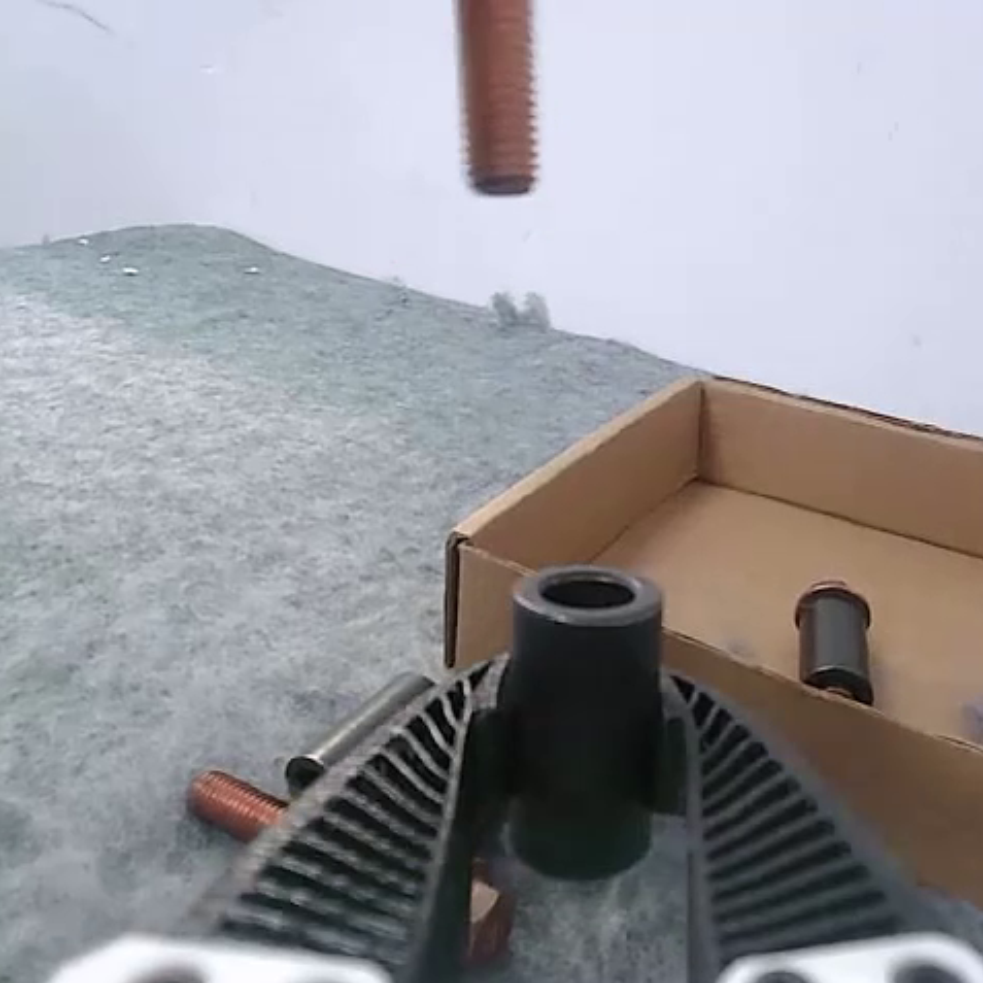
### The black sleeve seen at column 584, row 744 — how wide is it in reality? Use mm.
20

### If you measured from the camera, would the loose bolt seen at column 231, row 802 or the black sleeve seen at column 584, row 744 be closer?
black sleeve

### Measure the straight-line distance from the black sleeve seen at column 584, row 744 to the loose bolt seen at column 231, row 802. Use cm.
11.8

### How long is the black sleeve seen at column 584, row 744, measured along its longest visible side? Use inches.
1.6

